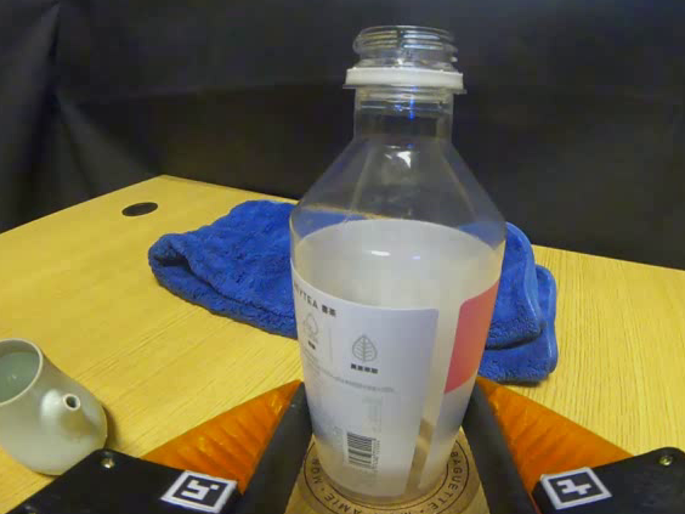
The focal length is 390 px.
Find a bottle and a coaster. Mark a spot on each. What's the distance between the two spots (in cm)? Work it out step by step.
Bottle: pixel (395, 219), depth ≈ 8.6 cm
Coaster: pixel (324, 498), depth ≈ 13.1 cm
Gap across the image ≈ 14.5 cm
Depth gap = 13.1 - 8.6 = 4.5 cm
Total distance = sqrt(gap across the image^2 + depth gap^2) = sqrt(14.5^2 + 4.5^2) = 15.2 cm
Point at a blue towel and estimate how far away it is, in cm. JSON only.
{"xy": [221, 264], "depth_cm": 31.8}
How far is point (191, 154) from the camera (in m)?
0.61
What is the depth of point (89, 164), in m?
0.73
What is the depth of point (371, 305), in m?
0.08
